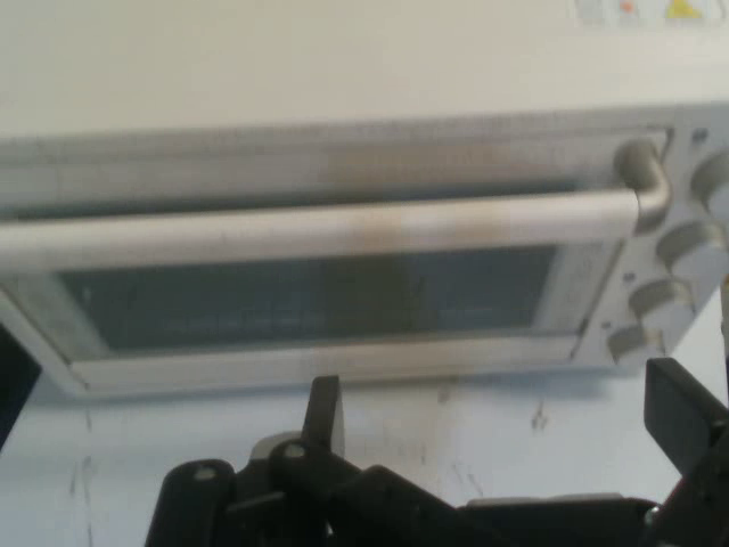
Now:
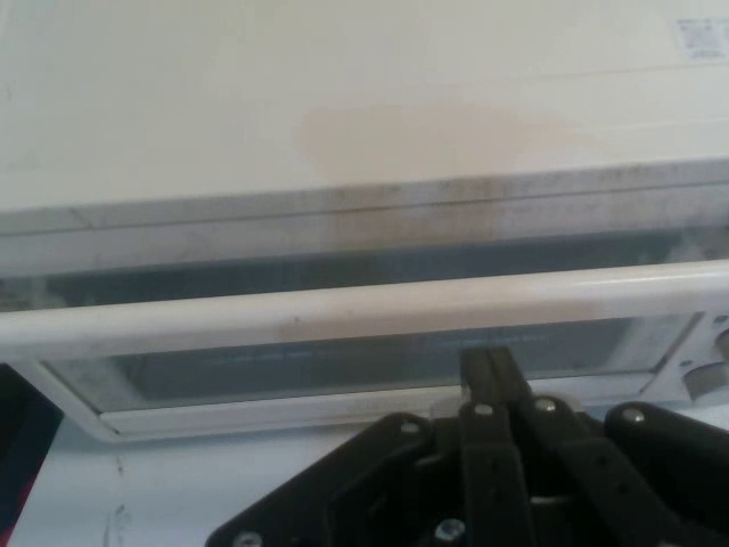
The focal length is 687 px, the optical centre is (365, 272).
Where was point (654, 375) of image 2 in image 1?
[579, 338]
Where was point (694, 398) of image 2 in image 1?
[617, 360]
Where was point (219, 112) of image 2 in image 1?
[168, 65]
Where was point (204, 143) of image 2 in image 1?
[153, 89]
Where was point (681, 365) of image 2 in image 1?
[602, 327]
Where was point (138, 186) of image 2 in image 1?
[93, 122]
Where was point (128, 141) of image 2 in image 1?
[87, 87]
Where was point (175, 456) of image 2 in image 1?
[142, 413]
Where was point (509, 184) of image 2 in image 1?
[414, 127]
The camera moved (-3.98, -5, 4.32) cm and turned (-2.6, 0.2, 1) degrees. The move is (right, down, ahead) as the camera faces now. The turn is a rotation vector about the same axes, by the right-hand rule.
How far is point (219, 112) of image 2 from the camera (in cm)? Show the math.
In image 1: (168, 65)
Lens distortion: small
Corrected for the turn = (168, 65) rotated by (2.6, -0.2, -1) degrees = (159, 34)
Shift in y = 34 - 112 = -78 px
Pixels from centre = 34 - 272 = -238 px
Depth = (focal length * move down - pixels from centre * move ahead) / shift = (687 * (-5) - (-238) * 4.32) / (-78) = (-3435 - (-1028.16)) / (-78) = -2406.84 / (-78) = 30.9 cm
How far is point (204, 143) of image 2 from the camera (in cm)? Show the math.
In image 1: (153, 89)
Lens distortion: small
Corrected for the turn = (153, 89) rotated by (2.6, -0.2, -1) degrees = (144, 59)
Shift in y = 59 - 143 = -84 px
Pixels from centre = 59 - 272 = -213 px
Depth = (focal length * move down - pixels from centre * move ahead) / shift = (687 * (-5) - (-213) * 4.32) / (-84) = (-3435 - (-920.16)) / (-84) = -2514.84 / (-84) = 29.9 cm
